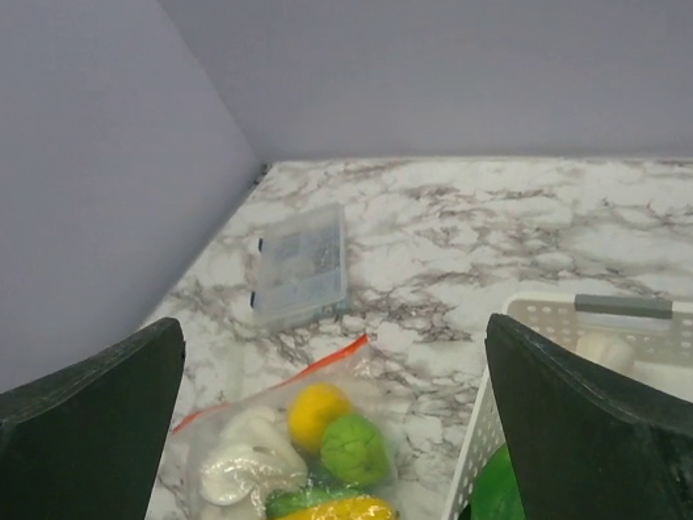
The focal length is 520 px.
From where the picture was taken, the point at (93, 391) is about ten centimetres away.
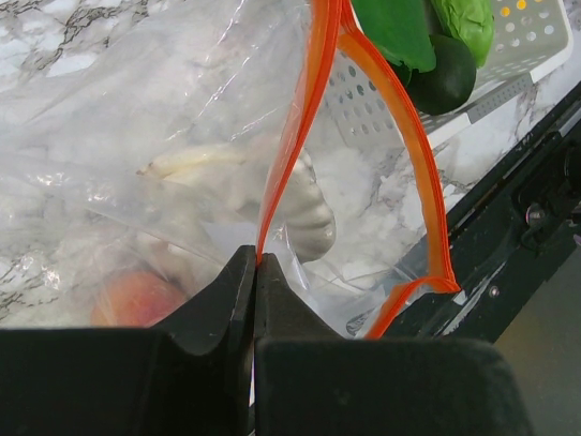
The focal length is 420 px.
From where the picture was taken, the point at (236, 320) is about eight centimetres away.
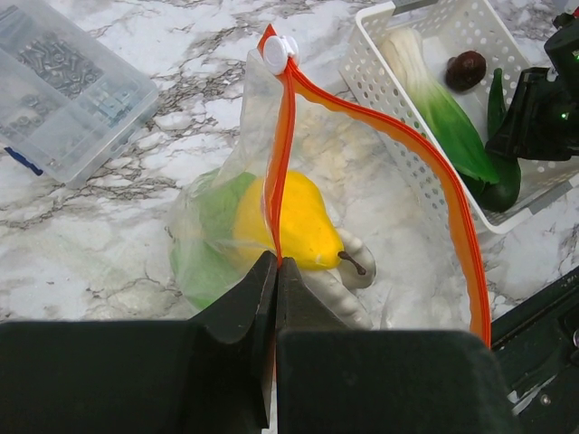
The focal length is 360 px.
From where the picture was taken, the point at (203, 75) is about forty-two centimetres away.
